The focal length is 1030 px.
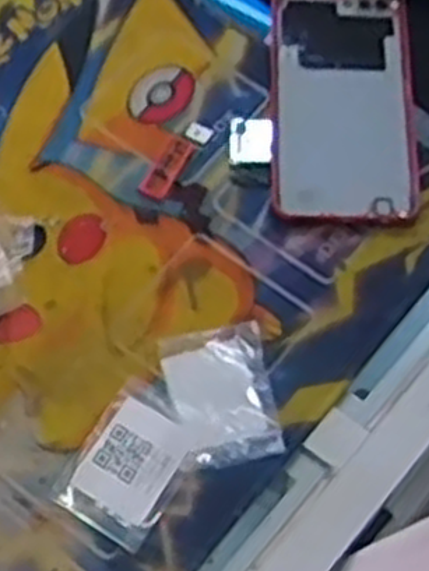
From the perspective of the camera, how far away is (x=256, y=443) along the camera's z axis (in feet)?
1.559

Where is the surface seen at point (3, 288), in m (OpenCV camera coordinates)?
(-0.103, 0.002, 0.505)

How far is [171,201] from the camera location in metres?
0.541

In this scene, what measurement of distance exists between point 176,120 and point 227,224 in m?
0.070

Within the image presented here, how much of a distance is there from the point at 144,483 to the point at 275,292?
0.390ft

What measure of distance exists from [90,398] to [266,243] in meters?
0.121

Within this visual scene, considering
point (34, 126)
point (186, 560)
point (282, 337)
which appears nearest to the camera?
point (186, 560)

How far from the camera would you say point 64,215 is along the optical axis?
0.538m

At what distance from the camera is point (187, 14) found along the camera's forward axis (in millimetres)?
603

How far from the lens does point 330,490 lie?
473 mm

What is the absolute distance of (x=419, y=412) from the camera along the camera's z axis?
48.8 centimetres

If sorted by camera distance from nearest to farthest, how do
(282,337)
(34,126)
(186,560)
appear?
(186,560) → (282,337) → (34,126)

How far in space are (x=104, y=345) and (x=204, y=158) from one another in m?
0.120

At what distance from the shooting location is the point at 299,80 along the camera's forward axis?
23.18 inches

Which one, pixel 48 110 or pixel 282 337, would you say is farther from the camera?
pixel 48 110

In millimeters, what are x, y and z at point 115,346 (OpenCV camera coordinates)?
(-49, 30, 504)

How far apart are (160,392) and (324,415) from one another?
7.9 centimetres

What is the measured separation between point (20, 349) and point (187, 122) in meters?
0.156

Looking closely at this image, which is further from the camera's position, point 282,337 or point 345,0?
point 345,0

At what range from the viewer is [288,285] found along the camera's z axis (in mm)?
519

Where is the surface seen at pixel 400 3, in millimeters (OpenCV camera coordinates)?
(104, -157, 597)

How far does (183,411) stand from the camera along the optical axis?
481mm

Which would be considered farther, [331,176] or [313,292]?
[331,176]
